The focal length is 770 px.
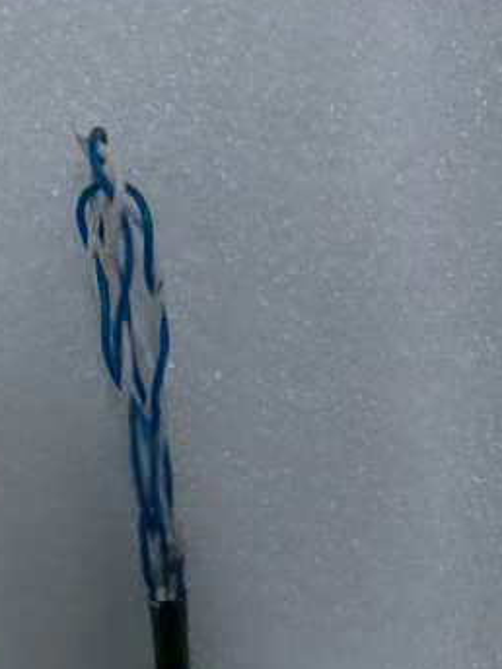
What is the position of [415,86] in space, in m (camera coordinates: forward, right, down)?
(0.102, 0.021, -0.032)

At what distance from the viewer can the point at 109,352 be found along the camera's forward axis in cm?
10.1

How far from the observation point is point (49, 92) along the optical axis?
96 millimetres

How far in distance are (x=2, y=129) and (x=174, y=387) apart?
0.039 metres

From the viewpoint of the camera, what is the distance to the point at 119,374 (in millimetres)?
101

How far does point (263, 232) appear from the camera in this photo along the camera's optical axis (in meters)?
0.102

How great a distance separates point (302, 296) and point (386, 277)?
0.012m

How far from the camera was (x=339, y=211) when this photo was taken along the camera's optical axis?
0.103 meters

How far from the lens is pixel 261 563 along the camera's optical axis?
0.352 ft

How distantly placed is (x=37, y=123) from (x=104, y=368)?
0.105ft

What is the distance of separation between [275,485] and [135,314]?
31 mm

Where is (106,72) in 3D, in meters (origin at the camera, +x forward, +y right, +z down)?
(0.097, -0.018, -0.033)

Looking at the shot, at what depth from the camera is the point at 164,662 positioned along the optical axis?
0.106 m

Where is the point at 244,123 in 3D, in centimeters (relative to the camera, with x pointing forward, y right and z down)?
(10.0, -0.1, -2.7)

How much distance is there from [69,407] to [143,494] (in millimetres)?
16

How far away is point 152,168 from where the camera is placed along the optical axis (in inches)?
3.89

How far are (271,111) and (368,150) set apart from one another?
1.4 centimetres

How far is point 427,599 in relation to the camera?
0.364ft
